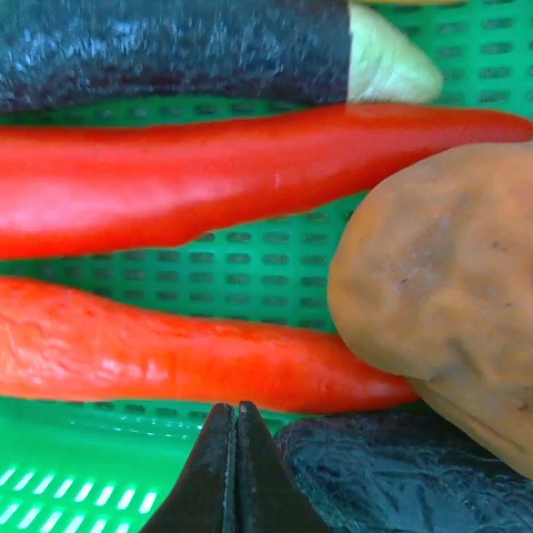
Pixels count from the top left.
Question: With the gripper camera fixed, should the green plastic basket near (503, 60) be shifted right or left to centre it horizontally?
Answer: Left.

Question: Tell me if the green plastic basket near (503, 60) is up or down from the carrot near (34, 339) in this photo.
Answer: Up.

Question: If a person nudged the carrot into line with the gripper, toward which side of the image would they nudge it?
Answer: Right.

